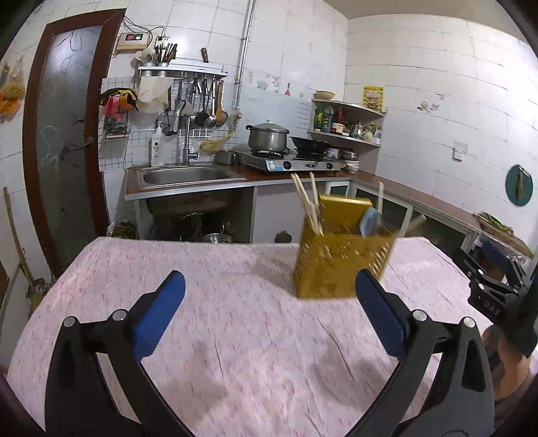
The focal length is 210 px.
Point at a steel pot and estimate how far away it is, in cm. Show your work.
Location: (269, 137)
Opposite edges: (249, 134), (286, 136)
Span in the image = sqrt((286 - 249)^2 + (136 - 134)^2) = 37 px
True span: about 23.3 cm
Distance from the camera = focal length * true span / span in the image = 210 * 23.3 / 37 = 132.2 cm
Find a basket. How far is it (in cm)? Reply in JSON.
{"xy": [329, 260], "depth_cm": 30.9}
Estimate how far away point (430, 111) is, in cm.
129.3
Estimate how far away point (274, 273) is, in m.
0.395
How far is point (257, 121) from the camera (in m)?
1.540
